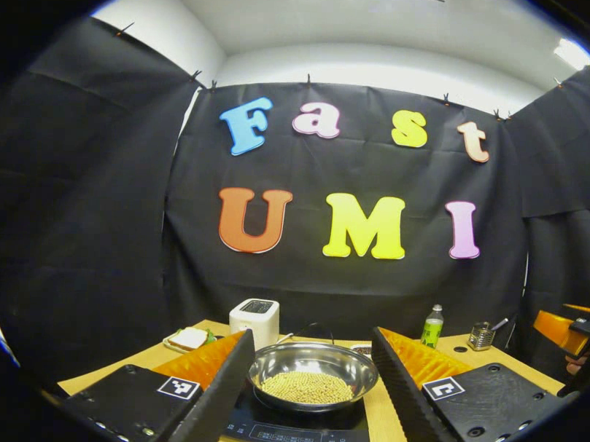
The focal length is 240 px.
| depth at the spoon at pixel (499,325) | 48.7 cm. |
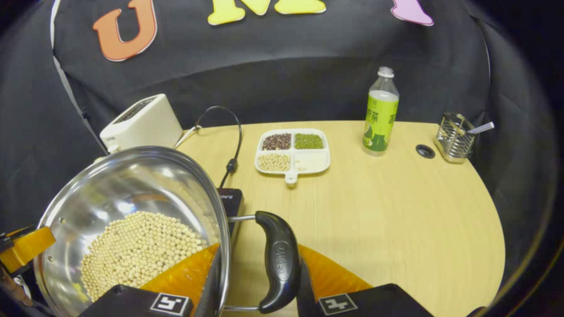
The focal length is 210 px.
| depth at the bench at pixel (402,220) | 28.7 cm. |
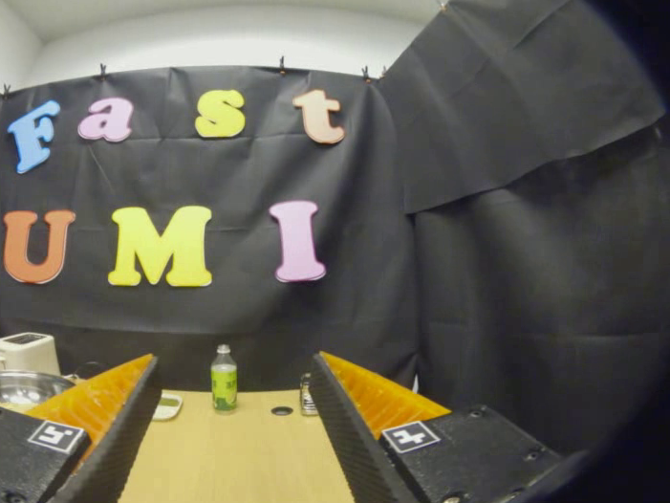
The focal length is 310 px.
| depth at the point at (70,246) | 76.2 cm. |
